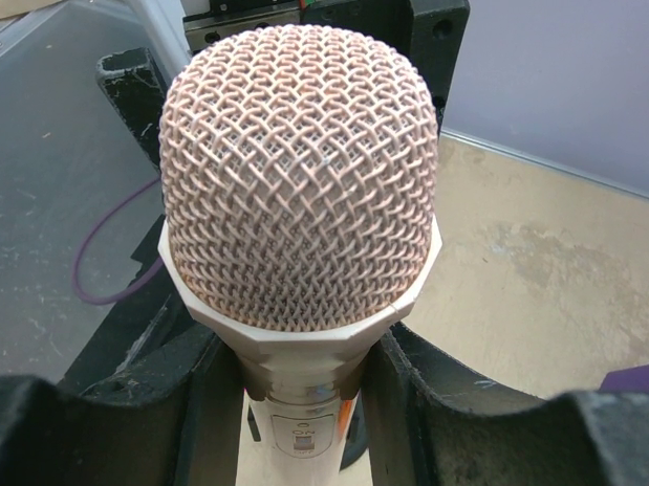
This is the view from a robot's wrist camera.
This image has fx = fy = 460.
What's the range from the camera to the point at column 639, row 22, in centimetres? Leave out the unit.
50.5
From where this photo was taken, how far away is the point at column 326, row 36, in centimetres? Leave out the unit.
7.0
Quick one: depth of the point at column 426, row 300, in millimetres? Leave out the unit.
509
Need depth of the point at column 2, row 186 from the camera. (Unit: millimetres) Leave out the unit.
542
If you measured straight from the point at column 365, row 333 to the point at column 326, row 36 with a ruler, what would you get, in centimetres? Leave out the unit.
4.8
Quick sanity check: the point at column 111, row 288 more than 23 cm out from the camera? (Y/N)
Y
